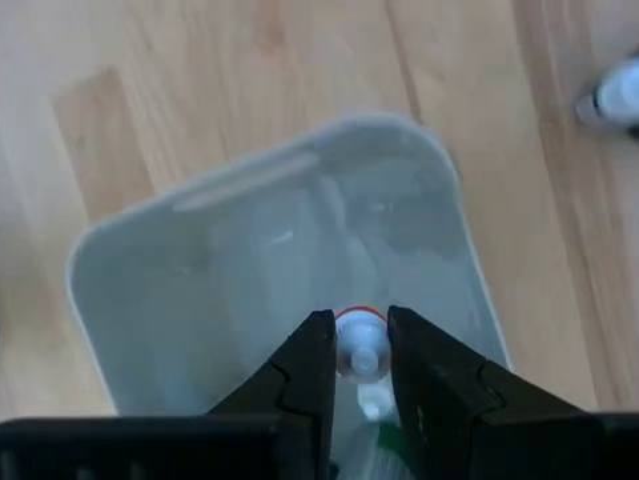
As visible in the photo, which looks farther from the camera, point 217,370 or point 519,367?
point 217,370

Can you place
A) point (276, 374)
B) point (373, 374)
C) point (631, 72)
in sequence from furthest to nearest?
point (631, 72) → point (373, 374) → point (276, 374)

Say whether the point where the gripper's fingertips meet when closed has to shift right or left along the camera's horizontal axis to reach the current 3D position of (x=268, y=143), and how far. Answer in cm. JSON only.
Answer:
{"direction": "left", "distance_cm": 3.4}

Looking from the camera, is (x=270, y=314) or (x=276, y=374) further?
(x=270, y=314)

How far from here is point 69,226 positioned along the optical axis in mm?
252

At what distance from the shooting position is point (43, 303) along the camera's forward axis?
10.51 inches

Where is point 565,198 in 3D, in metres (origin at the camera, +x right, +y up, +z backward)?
(0.101, 0.017, -0.177)

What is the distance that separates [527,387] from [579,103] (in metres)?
0.146

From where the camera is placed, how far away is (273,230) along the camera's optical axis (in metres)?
0.213

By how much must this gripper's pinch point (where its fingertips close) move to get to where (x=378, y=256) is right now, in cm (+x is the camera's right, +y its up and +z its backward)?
(1.8, 1.2, -9.2)

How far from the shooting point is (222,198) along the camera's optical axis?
214 mm

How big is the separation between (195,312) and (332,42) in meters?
0.142

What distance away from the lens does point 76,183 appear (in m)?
0.245

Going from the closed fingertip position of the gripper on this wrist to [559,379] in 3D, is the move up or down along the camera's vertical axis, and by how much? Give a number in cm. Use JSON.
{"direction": "down", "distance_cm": 4.1}

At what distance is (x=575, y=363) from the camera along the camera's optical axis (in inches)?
7.29

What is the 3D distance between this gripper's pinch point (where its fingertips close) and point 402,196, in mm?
97

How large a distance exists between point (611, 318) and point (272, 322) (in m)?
0.152

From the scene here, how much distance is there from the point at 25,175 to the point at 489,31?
0.261m

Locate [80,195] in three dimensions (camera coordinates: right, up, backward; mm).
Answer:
(-137, 26, -246)

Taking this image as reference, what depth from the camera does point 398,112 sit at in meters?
0.190

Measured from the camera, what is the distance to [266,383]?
0.222ft

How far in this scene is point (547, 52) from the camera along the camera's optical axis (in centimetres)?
17.0

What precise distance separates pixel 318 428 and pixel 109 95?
227mm

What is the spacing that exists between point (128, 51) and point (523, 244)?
0.215 meters

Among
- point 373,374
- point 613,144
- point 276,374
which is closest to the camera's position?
point 276,374

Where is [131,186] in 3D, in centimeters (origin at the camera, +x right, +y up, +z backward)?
(-10.3, 2.9, -23.5)

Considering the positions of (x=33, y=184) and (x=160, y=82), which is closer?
(x=160, y=82)
